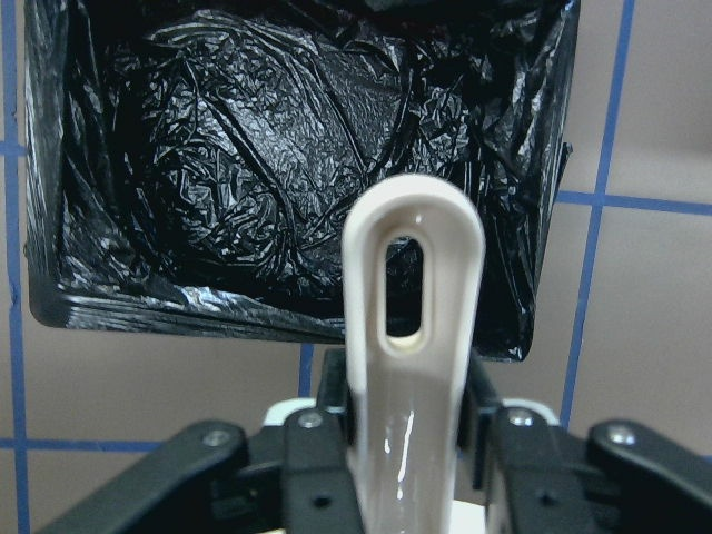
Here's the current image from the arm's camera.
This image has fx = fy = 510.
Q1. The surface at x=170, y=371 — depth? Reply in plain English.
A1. I'd say 43.7 centimetres.

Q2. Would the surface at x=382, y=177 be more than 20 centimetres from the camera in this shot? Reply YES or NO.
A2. YES

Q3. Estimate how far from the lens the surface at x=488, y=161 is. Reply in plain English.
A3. Close to 37.3 centimetres.

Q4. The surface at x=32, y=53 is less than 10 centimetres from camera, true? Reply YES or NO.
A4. NO

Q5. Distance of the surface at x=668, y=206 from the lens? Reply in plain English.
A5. I'd estimate 46.9 centimetres.

